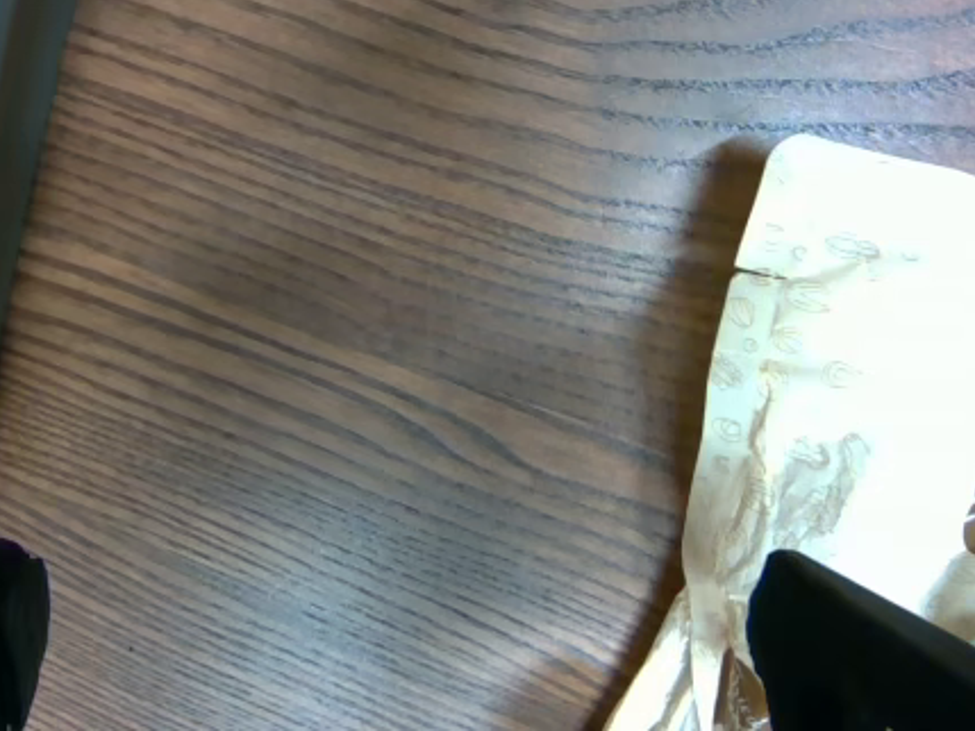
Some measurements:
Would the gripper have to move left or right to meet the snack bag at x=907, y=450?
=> Right
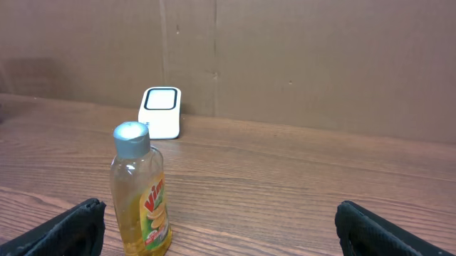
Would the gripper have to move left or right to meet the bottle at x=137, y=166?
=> Left
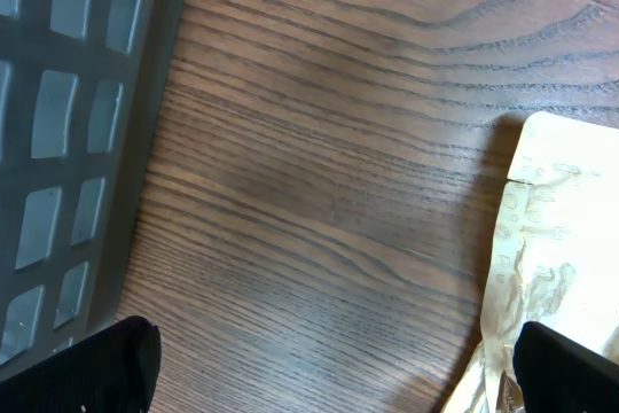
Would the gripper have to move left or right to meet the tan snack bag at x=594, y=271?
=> Right
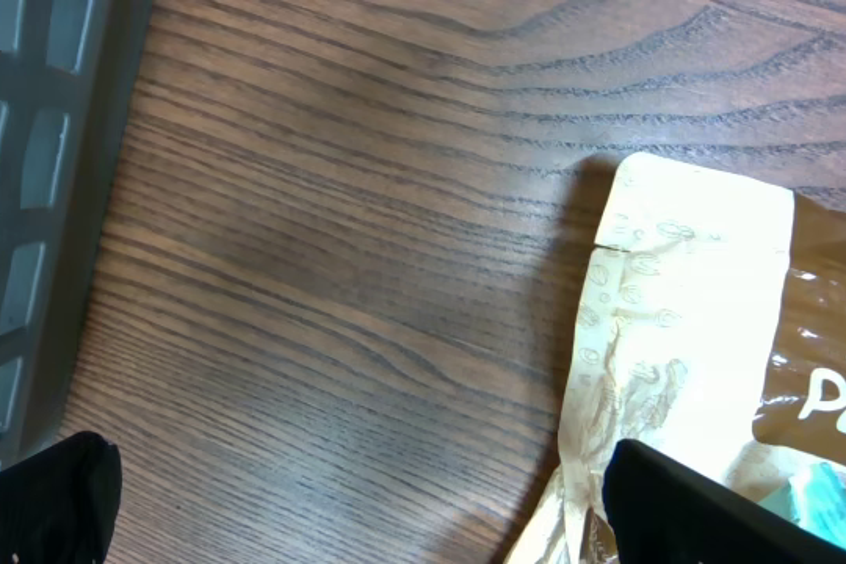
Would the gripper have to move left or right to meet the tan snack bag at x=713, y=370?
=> Right
